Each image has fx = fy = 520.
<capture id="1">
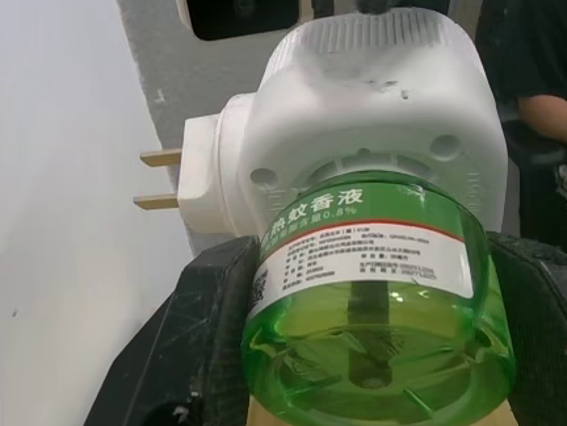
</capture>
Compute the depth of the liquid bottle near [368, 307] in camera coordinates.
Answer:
Around 6.6 centimeters.
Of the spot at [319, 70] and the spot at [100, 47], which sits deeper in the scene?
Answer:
The spot at [100, 47] is the more distant one.
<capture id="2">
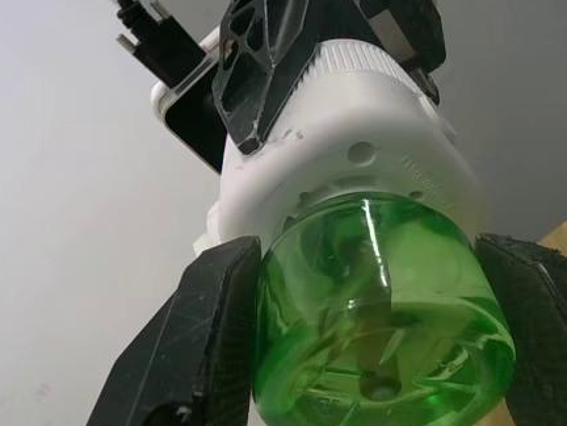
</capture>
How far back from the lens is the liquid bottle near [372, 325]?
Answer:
The depth is 7.2 centimeters.
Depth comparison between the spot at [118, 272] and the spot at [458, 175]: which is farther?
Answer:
The spot at [118, 272] sits farther back.
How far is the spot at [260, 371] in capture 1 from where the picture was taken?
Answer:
About 7.6 centimeters from the camera.
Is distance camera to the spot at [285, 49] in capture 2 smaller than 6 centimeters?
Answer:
Nope
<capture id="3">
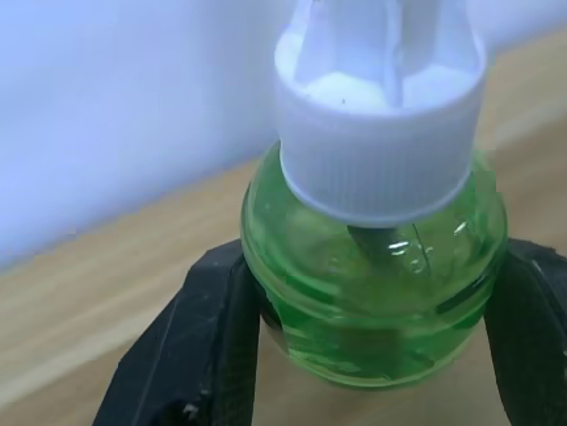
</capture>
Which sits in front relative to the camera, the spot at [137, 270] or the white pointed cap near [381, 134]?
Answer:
It looks like the white pointed cap near [381, 134] is nearer.
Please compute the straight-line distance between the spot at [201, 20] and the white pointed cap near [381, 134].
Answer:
approx 14.9 centimeters
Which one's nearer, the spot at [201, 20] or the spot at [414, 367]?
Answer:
The spot at [414, 367] is in front.
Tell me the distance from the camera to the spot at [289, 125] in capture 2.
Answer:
About 10.4 centimeters.
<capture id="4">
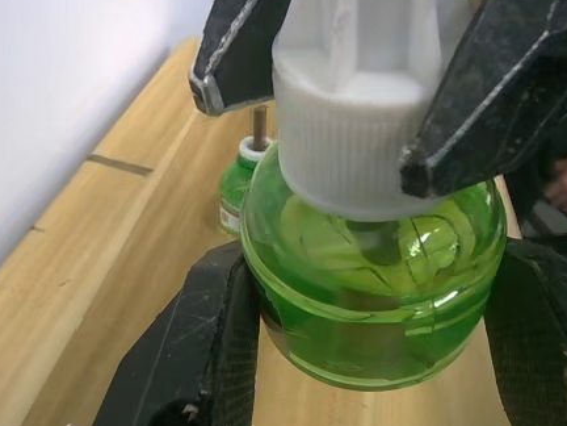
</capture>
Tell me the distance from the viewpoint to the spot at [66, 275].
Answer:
I'd estimate 26.5 centimeters.
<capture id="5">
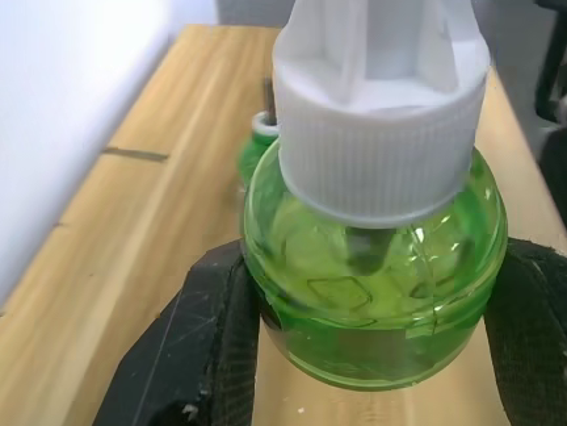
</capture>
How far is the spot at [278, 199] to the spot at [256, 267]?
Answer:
roughly 1.2 centimeters
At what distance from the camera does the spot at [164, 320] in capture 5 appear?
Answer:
7.0 centimeters.
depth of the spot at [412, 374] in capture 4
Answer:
About 8.0 centimeters from the camera.
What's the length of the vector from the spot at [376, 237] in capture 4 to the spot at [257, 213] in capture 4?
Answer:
~1.9 centimeters
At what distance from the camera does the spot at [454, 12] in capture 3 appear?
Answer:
Depth: 5.5 centimeters.
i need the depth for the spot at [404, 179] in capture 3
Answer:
Looks like 6.0 centimeters.
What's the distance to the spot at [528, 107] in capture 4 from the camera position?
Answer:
5.9 centimeters.
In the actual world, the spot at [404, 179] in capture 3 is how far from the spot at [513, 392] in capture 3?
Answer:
~3.8 centimeters
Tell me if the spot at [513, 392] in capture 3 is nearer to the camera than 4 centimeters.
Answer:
Nope
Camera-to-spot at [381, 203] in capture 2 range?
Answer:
Approximately 9.4 centimeters.
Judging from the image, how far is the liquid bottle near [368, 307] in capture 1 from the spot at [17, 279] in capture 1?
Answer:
Looks like 29.7 centimeters.
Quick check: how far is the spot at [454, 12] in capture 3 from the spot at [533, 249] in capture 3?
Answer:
Roughly 4.0 centimeters.
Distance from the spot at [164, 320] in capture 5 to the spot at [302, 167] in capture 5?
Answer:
2.7 centimeters
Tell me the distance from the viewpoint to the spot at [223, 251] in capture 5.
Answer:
Looks like 8.5 centimeters.
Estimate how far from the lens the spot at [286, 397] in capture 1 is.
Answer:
Roughly 8.0 centimeters.
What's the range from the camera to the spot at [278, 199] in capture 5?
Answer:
Roughly 7.5 centimeters from the viewpoint.
